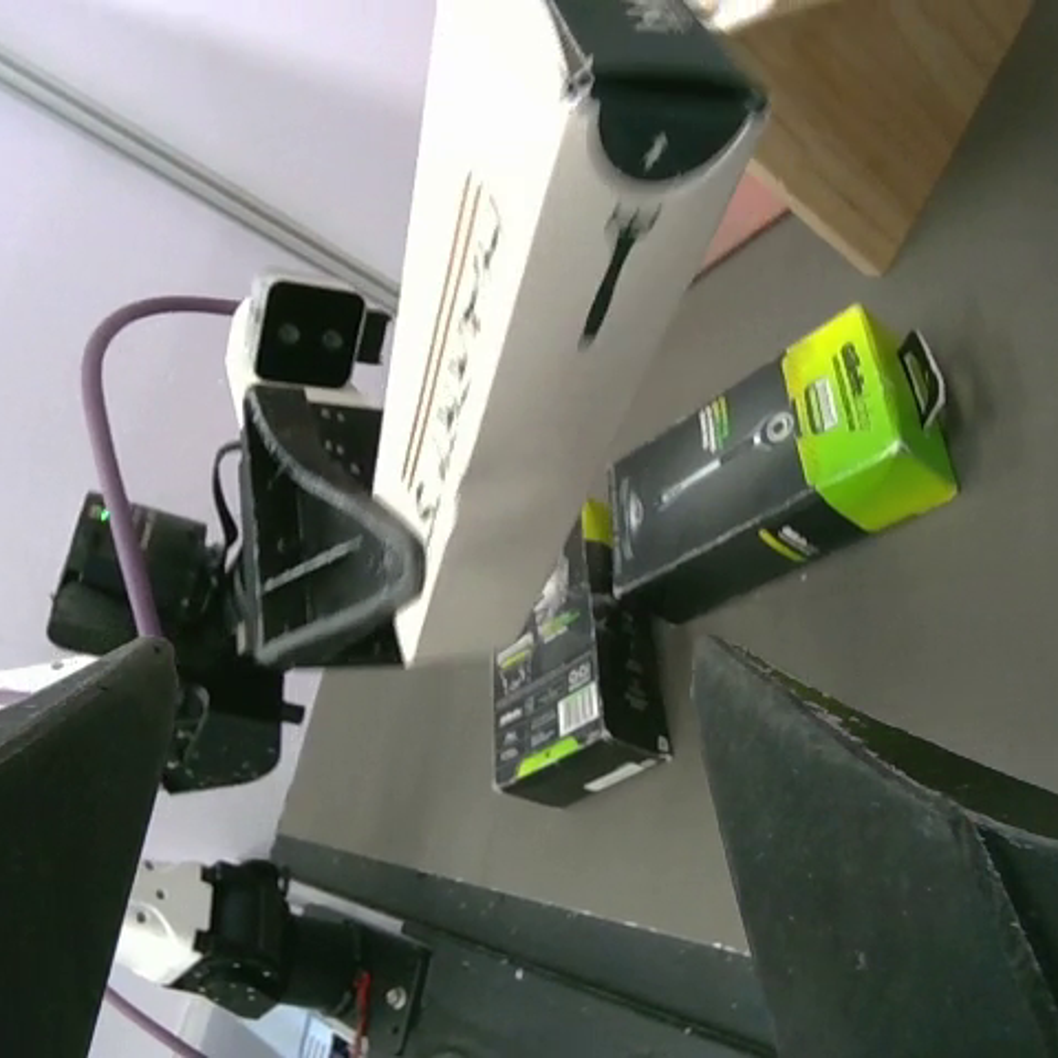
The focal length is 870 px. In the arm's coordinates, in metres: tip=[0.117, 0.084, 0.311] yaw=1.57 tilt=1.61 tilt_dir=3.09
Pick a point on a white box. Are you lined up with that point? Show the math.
White box: pixel (594, 126)
Where the gripper would land, going straight down: right of the image
Gap right in the image ≈ 0.074 m, ignoring height (the point only appears left of the landing spot because of the viewpoint)
Gap up in the image ≈ 0.031 m
Image right, in the arm's axes = (cos(yaw), sin(yaw)) = (cos(1.57), sin(1.57)) = (0.001, 1.000)
Image up, in the arm's axes = (-sin(yaw), cos(yaw)) = (-1.000, 0.001)
Move = gap right × image right + gap up × image up = 0.074 × (0.001, 1.000) + 0.031 × (-1.000, 0.001) = (-0.031, 0.074) m
New position = tip + move = (0.117, 0.084) + (-0.031, 0.074) = (0.086, 0.158) m
Distance to move = √((-0.031)² + 0.074²) = 0.080 m
Lined up (within 0.02 m)? 0.080 ≥ 0.02, so no
